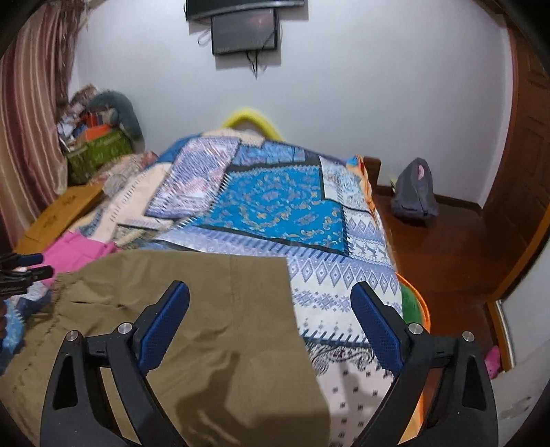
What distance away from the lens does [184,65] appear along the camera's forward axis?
1067 millimetres

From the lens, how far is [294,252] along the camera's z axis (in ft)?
1.015

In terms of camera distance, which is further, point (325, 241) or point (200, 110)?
point (200, 110)

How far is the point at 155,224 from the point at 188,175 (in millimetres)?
172

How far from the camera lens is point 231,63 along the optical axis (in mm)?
1052

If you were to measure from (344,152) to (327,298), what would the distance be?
135.0 cm

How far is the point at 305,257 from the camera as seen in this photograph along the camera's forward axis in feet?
0.999

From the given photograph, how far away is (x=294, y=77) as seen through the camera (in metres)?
1.081

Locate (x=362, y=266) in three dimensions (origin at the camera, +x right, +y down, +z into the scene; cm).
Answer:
(14.3, 5.9, 29.9)

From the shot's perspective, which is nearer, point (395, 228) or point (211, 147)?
point (211, 147)

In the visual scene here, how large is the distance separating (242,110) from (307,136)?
0.481m

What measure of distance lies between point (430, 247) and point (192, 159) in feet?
4.409

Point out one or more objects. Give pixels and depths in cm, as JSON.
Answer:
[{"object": "pants", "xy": [206, 309], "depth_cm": 23.0}, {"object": "bare bedspread", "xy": [275, 206], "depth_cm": 39.2}]

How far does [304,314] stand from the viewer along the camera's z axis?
248 millimetres

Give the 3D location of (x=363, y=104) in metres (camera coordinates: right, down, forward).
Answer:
(0.617, -0.803, 1.112)

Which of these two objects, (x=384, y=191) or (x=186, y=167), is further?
(x=384, y=191)

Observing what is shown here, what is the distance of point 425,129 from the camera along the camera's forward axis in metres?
1.097

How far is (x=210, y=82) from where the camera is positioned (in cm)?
115.1
